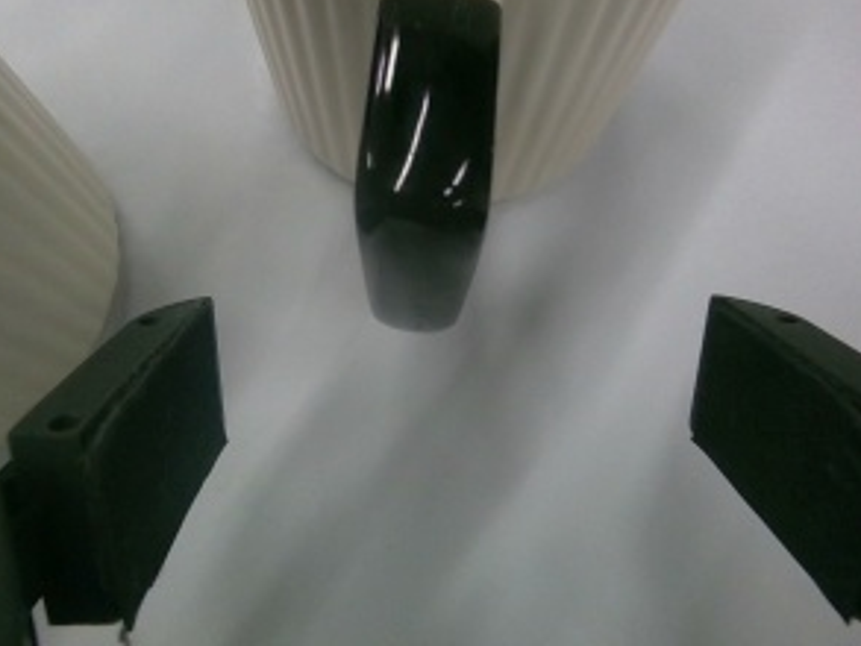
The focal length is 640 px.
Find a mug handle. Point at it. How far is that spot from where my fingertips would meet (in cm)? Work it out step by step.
Where the fingertips would meet: at (454, 330), depth ≈ 11.2 cm
Mug handle: at (430, 124), depth ≈ 6.7 cm
Forward = object depth - fingertip depth = 6.7 - 11.2 = -4.5 cm
Right of the fingertips ≈ -0.7 cm
Down from the fingertips ≈ -2.4 cm
Distance = √(forward² + right² + down²) = √((-4.5)² + (-0.7)² + (-2.4)²) = 5.1 cm
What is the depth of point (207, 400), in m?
0.090
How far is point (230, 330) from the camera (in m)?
0.141
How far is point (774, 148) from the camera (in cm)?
15.7
